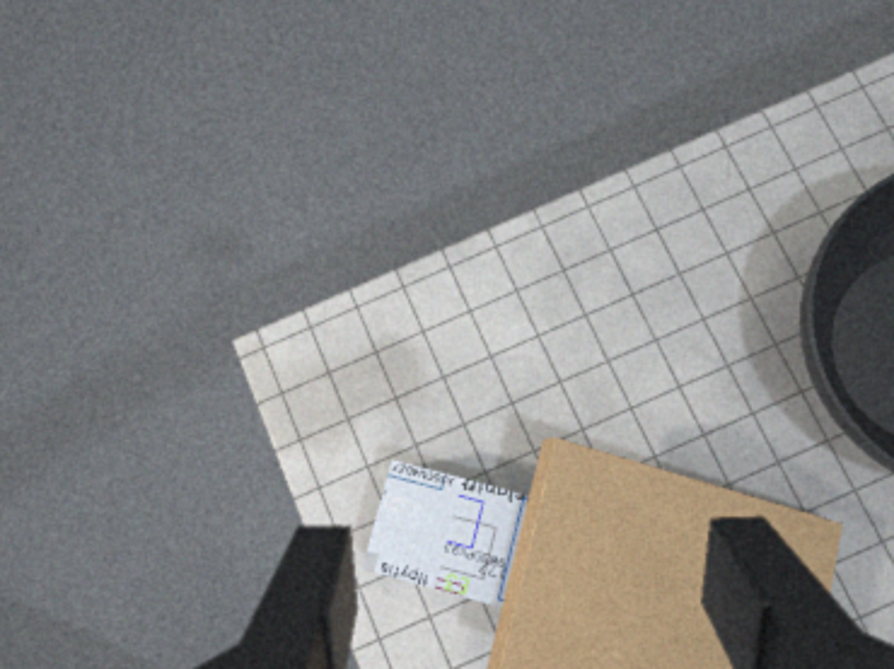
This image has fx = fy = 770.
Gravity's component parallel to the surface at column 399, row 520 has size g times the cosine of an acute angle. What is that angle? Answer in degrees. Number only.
90

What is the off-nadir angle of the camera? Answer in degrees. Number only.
16

